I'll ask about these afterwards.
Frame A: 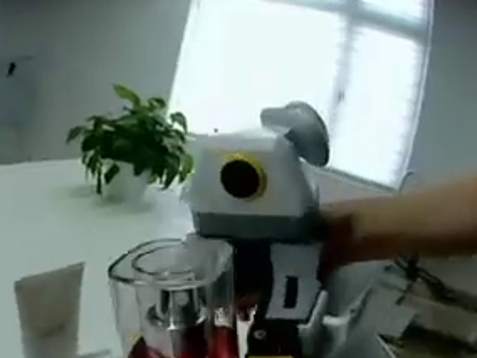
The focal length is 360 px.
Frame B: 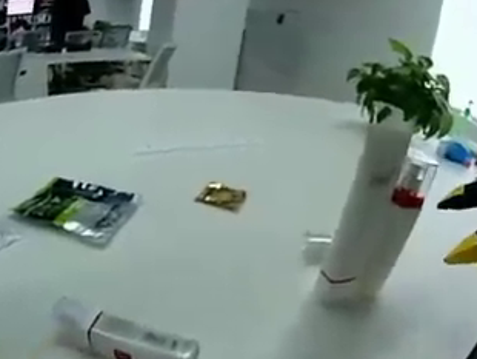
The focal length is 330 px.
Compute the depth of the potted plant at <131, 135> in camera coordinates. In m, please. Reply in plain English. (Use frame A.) The potted plant at <131, 135> sits 1.01m from the camera.
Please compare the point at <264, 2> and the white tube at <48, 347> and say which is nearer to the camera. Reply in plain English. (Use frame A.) Of the two, the point at <264, 2> and the white tube at <48, 347>, the one nearest the camera is the white tube at <48, 347>.
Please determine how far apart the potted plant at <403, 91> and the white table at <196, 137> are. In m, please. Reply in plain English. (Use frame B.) Measured in 3D, the distance from the potted plant at <403, 91> to the white table at <196, 137> is 0.69m.
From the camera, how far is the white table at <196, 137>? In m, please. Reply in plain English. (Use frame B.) In camera coordinates, the white table at <196, 137> has a depth of 0.71m.
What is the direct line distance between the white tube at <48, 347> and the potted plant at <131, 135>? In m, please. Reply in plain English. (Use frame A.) The real-world distance between the white tube at <48, 347> and the potted plant at <131, 135> is approximately 0.86m.
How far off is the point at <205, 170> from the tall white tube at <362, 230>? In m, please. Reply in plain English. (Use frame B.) As the crow flies, the tall white tube at <362, 230> to the point at <205, 170> is 0.34m.
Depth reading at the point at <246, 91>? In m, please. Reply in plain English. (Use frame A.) In camera coordinates, the point at <246, 91> has a depth of 2.54m.
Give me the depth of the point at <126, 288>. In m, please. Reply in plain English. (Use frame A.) The point at <126, 288> sits 0.10m from the camera.
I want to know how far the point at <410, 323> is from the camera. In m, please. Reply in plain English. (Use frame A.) Looking through the camera, the point at <410, 323> is about 2.30m away.
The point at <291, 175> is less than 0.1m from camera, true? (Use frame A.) no
